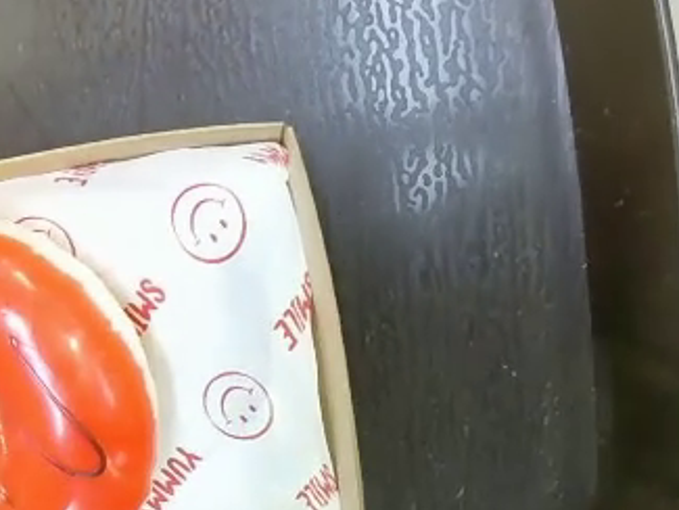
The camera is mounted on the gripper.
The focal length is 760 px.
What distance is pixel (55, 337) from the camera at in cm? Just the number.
14.1

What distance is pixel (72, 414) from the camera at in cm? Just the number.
14.1

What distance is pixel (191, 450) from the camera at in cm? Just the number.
18.1

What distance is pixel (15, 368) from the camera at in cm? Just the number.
14.0

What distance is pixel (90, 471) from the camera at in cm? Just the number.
14.4

